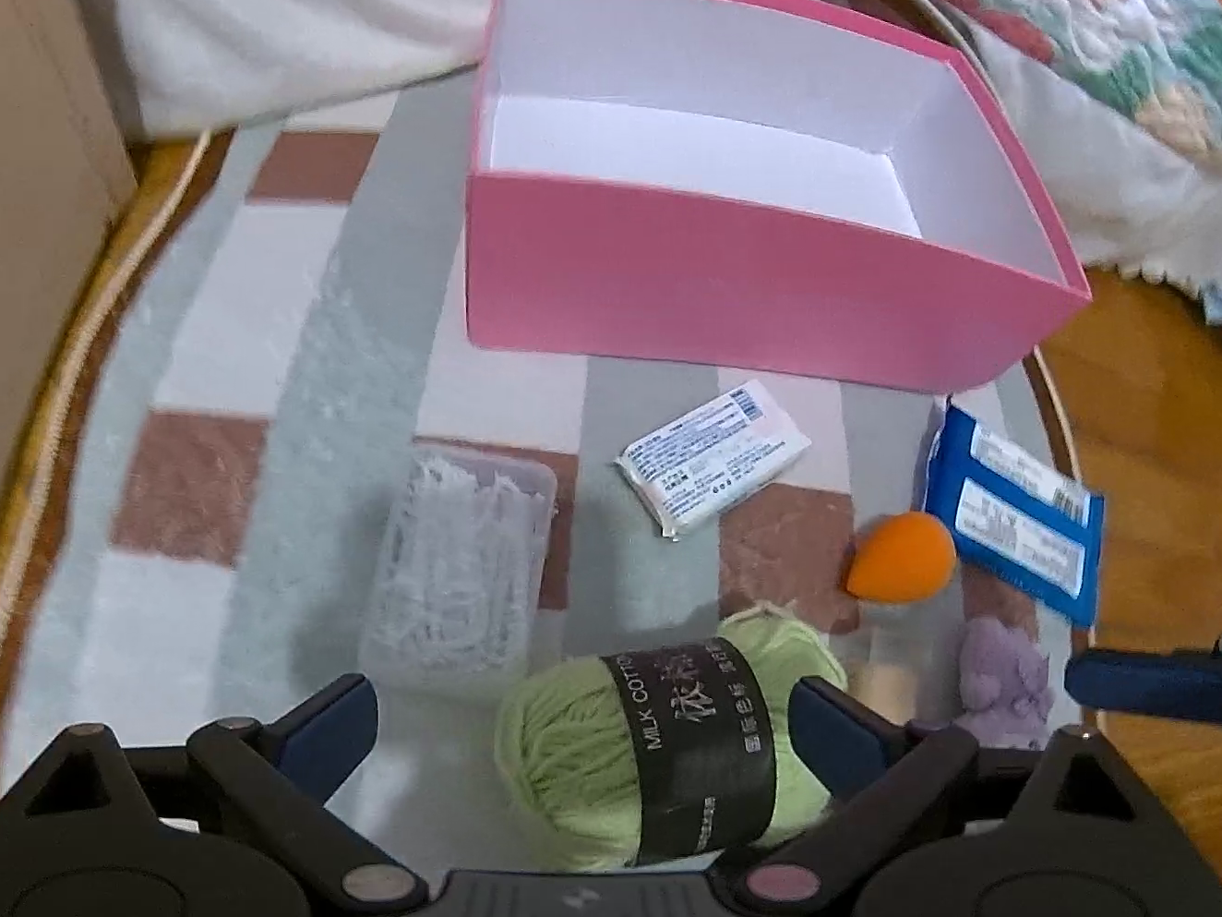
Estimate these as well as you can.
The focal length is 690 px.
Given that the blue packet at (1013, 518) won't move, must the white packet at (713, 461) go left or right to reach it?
right
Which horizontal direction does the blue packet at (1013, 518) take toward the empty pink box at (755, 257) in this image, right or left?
left
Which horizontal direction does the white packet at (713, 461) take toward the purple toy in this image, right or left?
right
